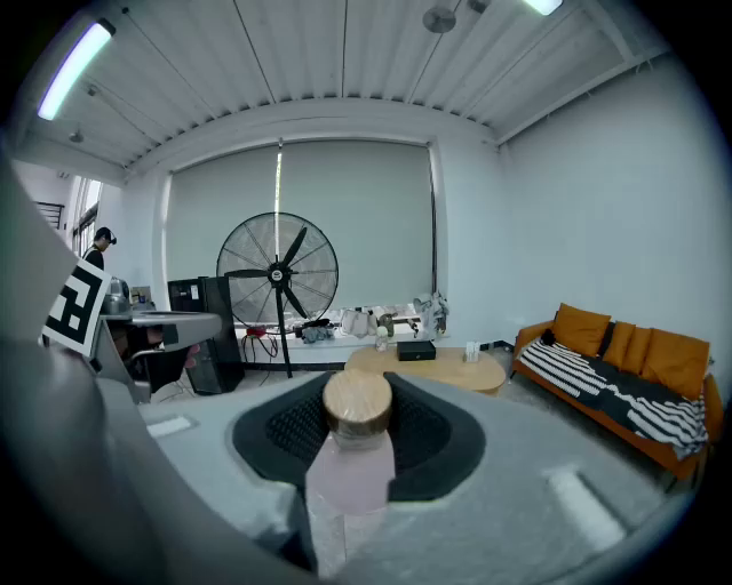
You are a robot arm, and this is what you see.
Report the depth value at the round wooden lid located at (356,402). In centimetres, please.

8.4 centimetres

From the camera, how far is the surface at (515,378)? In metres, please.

1.279 metres

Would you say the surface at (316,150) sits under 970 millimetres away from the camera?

no

